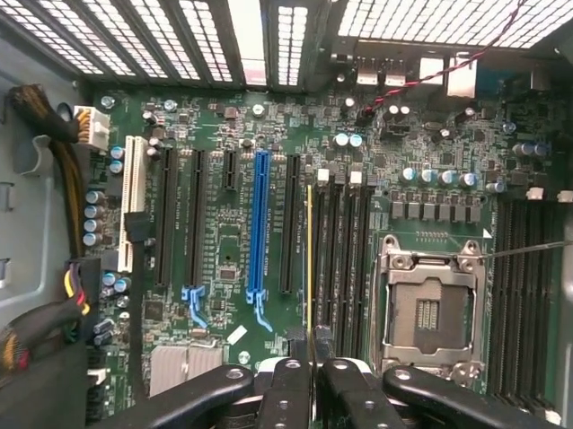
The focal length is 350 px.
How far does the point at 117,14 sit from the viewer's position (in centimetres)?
15.5

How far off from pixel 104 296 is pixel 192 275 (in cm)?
5.7

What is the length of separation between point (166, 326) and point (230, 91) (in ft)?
0.536

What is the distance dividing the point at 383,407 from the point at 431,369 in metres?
0.177

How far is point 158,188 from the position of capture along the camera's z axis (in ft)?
0.768

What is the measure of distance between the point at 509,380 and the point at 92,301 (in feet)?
0.913

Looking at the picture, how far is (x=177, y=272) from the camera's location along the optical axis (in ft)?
0.770

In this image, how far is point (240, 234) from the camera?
23.6cm

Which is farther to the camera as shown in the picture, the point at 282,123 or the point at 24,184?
the point at 282,123

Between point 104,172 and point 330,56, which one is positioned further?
point 104,172

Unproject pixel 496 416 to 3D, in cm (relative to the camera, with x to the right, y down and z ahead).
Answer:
(4.9, 4.8, 8.2)

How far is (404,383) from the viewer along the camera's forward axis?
0.096 meters

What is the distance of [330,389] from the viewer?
9.8cm

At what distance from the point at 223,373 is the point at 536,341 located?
23.6cm

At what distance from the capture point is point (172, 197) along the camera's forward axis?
0.230m

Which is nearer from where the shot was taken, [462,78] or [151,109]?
[462,78]

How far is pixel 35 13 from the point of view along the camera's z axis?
0.513 feet

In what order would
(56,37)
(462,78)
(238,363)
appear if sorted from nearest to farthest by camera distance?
(56,37) → (462,78) → (238,363)

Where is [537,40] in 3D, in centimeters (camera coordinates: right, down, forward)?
(14.0, -9.7, 19.7)

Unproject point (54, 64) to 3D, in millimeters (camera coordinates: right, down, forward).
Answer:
(-135, -88, 204)

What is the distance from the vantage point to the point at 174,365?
0.736 ft

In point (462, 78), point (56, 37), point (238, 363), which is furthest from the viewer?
point (238, 363)

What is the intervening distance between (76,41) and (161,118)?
0.213ft
